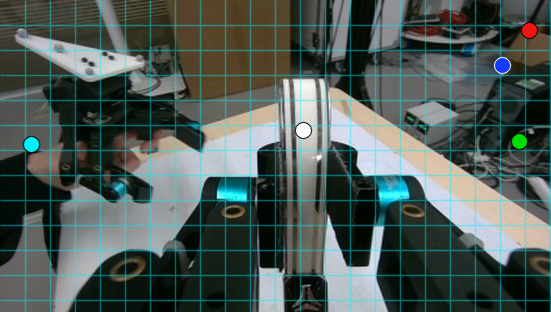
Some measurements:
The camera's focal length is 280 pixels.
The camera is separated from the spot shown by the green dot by 4 feet.
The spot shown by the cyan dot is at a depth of 5 feet.
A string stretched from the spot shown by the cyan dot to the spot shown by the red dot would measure 11 feet.
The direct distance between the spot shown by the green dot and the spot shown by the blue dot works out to 4 feet.
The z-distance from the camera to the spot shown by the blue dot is 7 feet.
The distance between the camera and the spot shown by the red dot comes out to 7 feet.
